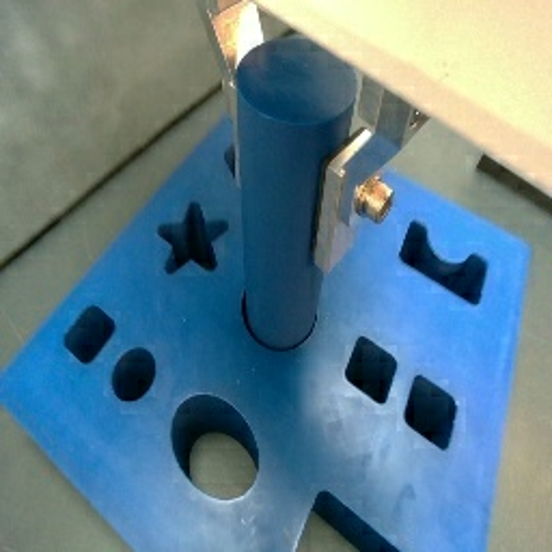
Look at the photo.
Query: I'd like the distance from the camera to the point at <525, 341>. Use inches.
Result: I'd say 9.6in.
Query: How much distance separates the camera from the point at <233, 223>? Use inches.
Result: The camera is 8.7in from the point at <233, 223>.
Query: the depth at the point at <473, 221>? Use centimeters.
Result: Roughly 22.7cm.
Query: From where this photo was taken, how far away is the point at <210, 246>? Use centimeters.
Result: Depth: 23.7cm.
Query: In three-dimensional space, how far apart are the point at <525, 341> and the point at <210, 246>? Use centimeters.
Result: Around 23.5cm, point to point.
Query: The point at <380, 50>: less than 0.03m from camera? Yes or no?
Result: No
